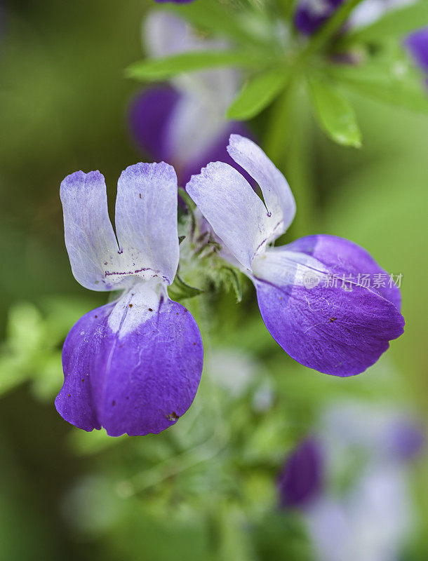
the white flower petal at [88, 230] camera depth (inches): 2.9
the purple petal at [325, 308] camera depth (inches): 2.9
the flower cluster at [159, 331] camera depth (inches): 2.8
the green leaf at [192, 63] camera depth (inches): 3.4
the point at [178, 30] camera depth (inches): 4.1
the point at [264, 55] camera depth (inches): 3.6
